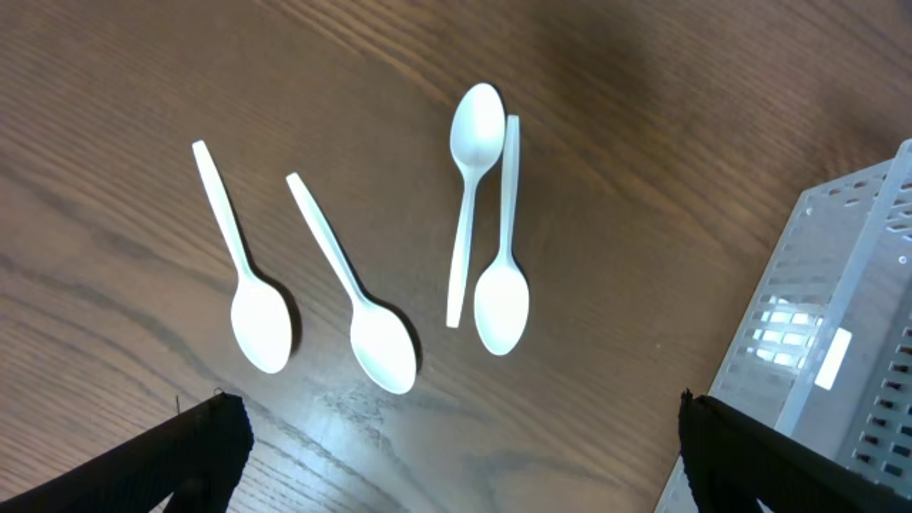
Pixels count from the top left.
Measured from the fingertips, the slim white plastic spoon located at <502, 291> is 22.3cm away.
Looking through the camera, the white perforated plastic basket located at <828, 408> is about 33.0cm away.
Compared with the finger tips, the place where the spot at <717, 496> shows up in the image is lower.
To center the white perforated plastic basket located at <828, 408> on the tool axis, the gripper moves 26.6cm to the right and 17.1cm down.
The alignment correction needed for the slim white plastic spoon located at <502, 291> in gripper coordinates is 3.0cm to the right and 8.8cm down.
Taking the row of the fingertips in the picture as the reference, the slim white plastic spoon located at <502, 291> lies above it.
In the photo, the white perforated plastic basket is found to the right of the gripper.
